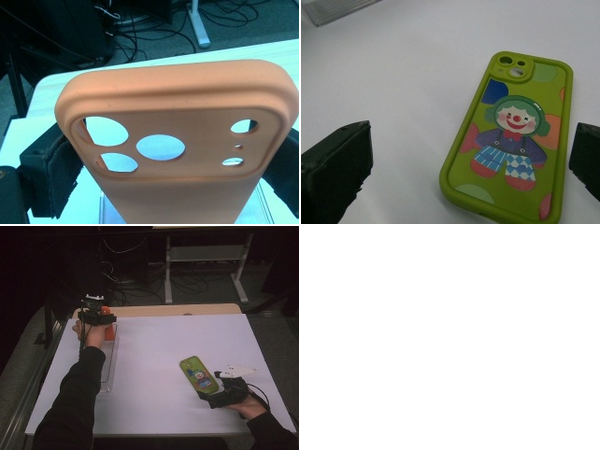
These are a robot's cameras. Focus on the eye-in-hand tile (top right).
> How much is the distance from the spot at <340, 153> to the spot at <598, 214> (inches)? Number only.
6
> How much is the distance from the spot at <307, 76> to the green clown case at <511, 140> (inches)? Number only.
9
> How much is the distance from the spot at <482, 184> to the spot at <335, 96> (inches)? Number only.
7
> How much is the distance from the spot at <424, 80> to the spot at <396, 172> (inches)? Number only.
4
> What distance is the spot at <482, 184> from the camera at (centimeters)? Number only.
13
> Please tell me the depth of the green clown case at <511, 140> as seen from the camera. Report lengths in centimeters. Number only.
15
